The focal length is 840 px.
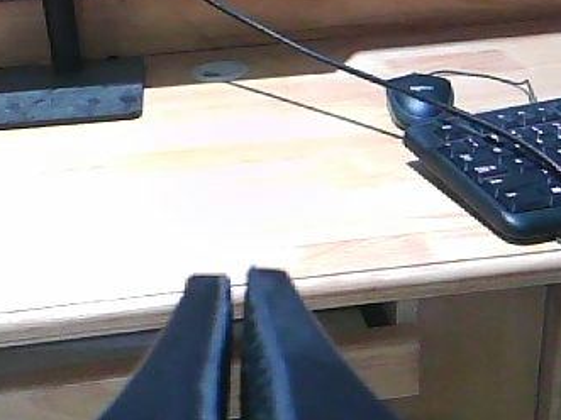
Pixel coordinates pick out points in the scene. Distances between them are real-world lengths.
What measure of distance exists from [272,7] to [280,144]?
0.317m

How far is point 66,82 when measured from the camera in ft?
2.924

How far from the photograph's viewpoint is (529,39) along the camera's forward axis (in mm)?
985

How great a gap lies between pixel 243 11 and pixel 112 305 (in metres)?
0.552

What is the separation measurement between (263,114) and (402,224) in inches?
9.73

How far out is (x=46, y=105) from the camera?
83.5 centimetres

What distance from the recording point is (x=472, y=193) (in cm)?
61.4

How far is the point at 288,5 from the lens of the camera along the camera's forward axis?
3.305 feet

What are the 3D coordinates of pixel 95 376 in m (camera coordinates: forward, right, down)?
(0.573, -0.123, 0.111)

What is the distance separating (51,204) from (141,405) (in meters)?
0.600

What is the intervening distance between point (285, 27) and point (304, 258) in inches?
19.93

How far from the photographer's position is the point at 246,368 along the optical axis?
0.109m

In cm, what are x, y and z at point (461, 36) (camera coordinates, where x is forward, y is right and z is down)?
(100.6, 21.6, -20.7)

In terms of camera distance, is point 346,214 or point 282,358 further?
point 346,214

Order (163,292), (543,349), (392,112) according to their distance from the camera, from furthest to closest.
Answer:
(392,112) > (543,349) > (163,292)

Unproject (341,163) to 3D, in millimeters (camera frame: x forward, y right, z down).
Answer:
(709, 51, -39)

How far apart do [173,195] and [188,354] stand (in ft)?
1.906

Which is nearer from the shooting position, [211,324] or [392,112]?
[211,324]

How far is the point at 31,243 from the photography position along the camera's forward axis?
0.607m

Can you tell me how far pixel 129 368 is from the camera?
0.573 metres

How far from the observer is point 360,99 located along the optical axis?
2.770ft

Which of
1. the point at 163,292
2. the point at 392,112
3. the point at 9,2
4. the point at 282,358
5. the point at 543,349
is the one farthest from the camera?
the point at 9,2

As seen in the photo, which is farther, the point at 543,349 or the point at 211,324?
the point at 543,349
